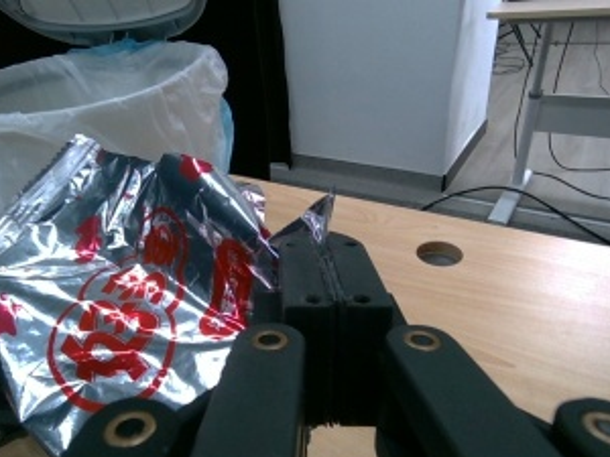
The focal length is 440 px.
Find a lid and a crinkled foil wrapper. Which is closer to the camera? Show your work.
Lid: pixel (84, 23), depth ~ 37.7 cm
Crinkled foil wrapper: pixel (114, 273), depth ~ 14.4 cm
Depths: 14.4 < 37.7
Closer to the camera: crinkled foil wrapper
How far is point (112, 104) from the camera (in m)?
0.24
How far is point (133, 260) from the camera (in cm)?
15.1
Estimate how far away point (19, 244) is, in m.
0.15
